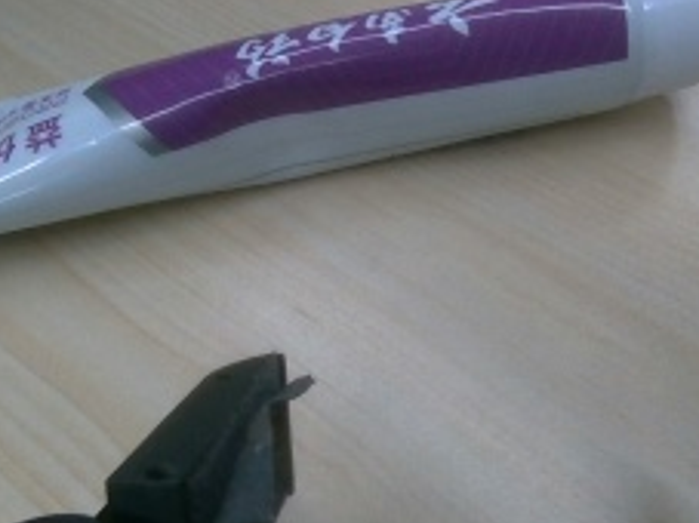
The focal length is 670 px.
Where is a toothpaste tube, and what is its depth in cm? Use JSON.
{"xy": [349, 90], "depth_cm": 13.8}
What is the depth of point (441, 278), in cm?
14.9
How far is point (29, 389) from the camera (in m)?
0.139
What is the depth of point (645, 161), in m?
0.163
